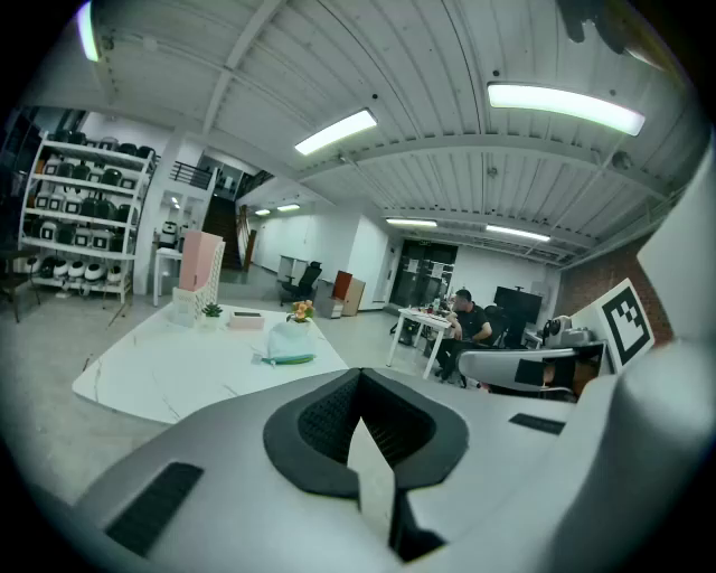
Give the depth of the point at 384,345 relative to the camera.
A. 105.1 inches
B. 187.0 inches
A. 105.1 inches
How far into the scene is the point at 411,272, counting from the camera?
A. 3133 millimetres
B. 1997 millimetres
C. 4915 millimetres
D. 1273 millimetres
C. 4915 millimetres
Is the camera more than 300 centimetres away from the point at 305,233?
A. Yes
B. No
A. Yes
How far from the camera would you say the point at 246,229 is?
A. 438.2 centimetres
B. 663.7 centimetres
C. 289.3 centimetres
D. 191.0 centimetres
A. 438.2 centimetres
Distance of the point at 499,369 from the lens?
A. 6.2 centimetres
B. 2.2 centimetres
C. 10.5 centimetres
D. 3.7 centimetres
C. 10.5 centimetres
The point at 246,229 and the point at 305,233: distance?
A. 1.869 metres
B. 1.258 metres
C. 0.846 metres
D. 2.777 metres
A. 1.869 metres
